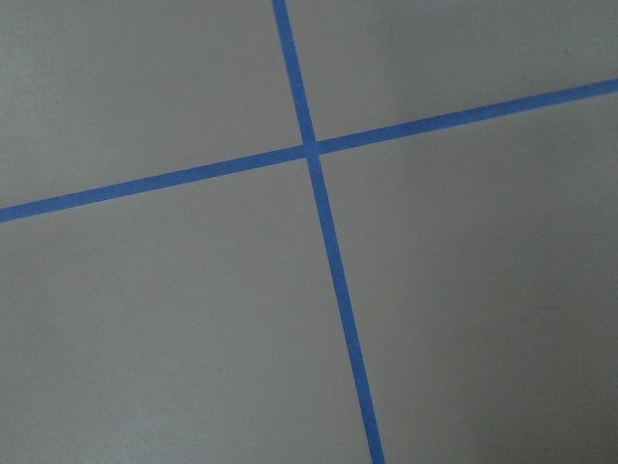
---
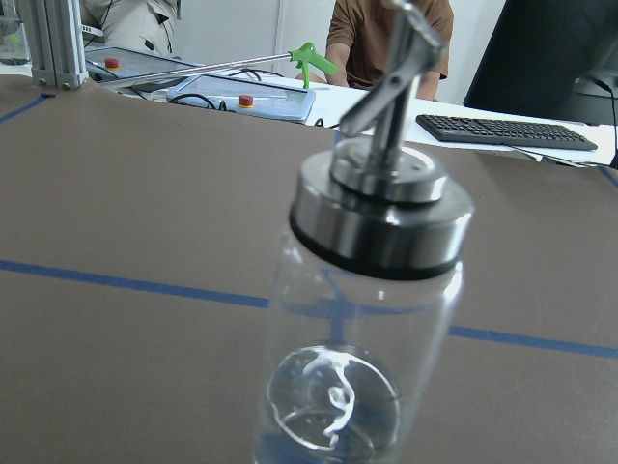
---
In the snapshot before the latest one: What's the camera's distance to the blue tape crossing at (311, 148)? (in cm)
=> 33.9 cm
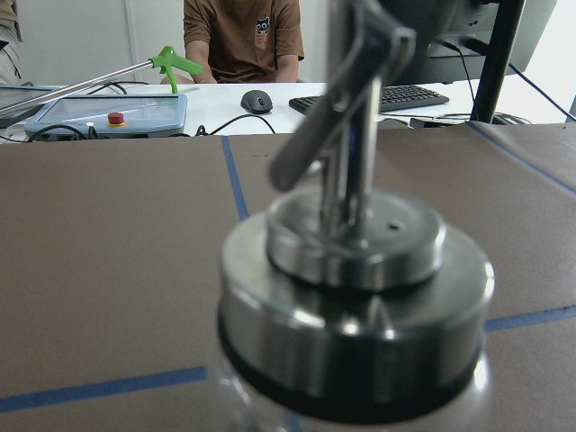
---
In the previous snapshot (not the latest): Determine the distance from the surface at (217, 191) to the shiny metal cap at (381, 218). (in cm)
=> 36.3 cm
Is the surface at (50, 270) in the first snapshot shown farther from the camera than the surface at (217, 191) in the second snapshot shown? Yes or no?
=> no
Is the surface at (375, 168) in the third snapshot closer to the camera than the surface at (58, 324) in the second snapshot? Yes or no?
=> no
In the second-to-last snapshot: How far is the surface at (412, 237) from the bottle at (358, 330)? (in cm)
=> 3.3 cm
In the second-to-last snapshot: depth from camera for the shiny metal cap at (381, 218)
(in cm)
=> 11.1 cm
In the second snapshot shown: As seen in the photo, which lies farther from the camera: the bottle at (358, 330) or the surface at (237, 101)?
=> the surface at (237, 101)
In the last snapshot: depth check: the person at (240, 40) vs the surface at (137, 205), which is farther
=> the person at (240, 40)
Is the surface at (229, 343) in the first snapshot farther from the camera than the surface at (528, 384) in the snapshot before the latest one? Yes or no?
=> yes
